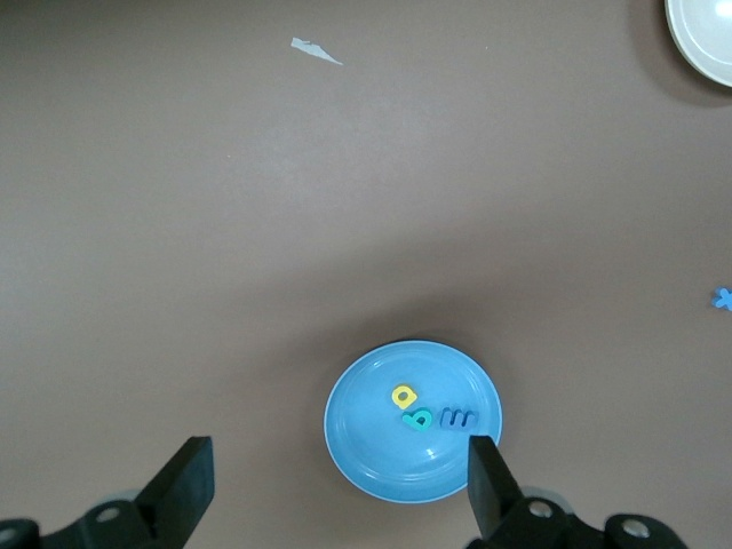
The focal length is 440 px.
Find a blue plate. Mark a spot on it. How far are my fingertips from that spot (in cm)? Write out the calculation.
Where the fingertips would meet: at (341, 447), depth ≈ 16.4 cm
Blue plate: at (405, 408), depth ≈ 50.7 cm
Forward = object depth - fingertip depth = 50.7 - 16.4 = 34.3 cm
Right of the fingertips ≈ 5.1 cm
Down from the fingertips ≈ 8.6 cm
Straight-line distance = √(forward² + right² + down²) = √(34.3² + 5.1² + 8.6²) = 35.7 cm
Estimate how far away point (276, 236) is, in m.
0.47
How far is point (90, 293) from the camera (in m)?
0.48
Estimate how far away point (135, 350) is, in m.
0.49
